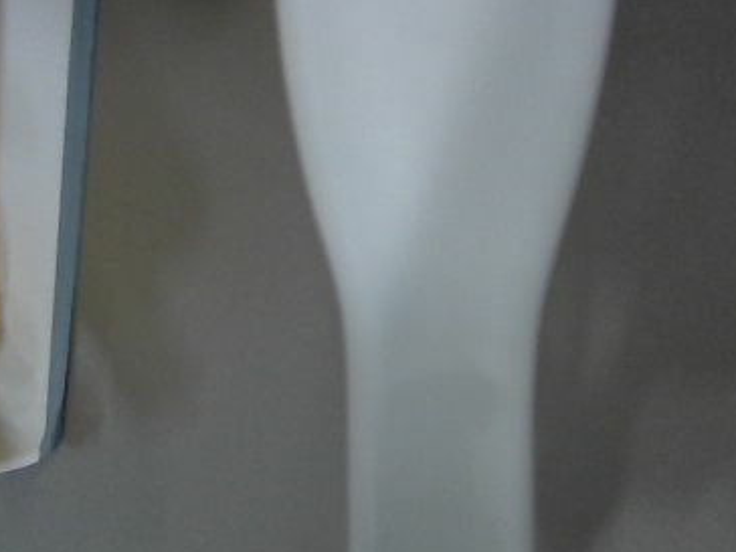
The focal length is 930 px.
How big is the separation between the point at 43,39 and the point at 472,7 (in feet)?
0.49

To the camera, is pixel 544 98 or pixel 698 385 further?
pixel 698 385

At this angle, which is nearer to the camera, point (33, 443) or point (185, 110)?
point (185, 110)

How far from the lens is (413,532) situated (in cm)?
11.5

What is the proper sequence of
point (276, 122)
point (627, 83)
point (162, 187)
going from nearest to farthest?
point (627, 83), point (276, 122), point (162, 187)

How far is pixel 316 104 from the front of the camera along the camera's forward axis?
111 mm

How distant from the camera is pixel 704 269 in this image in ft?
0.53

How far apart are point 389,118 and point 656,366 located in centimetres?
8.8

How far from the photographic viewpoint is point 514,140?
10.8cm

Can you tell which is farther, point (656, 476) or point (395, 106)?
point (656, 476)

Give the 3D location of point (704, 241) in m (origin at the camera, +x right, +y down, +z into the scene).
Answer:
(0.058, -0.006, 0.161)

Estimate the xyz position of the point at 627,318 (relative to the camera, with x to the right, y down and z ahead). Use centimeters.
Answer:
(4.7, 0.8, 17.1)

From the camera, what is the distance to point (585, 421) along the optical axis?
0.18m

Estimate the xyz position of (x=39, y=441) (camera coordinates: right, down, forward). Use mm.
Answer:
(-88, 45, 252)

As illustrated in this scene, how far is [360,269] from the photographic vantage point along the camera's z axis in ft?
0.36

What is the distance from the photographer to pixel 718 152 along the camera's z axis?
0.514 ft

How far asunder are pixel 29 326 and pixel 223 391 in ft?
0.20

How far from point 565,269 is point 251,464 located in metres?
0.09

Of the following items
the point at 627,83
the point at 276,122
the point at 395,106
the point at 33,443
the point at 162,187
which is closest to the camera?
the point at 395,106

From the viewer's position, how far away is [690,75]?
0.16 m

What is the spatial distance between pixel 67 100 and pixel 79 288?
0.161 feet

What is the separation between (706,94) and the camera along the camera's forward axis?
15.5cm

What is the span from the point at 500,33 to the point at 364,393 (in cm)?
4.5
